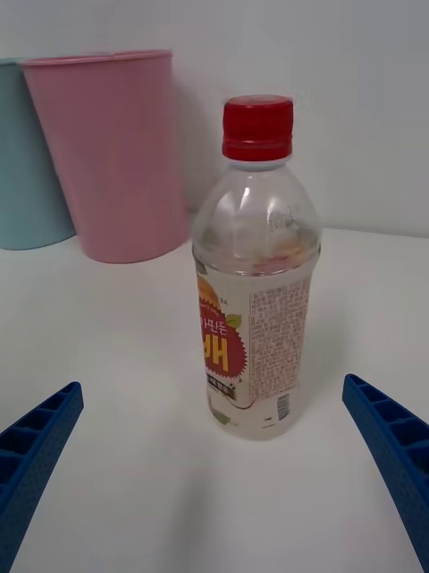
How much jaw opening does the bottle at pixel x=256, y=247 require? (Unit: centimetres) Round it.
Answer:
6cm
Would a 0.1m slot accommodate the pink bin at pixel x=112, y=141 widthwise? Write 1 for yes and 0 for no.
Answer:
0
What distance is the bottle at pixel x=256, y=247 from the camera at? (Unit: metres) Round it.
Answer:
0.16m
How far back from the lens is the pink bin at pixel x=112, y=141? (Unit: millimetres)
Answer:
364mm
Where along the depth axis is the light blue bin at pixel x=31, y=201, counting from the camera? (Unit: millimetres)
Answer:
462mm
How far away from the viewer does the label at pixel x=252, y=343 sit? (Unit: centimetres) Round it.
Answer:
19cm
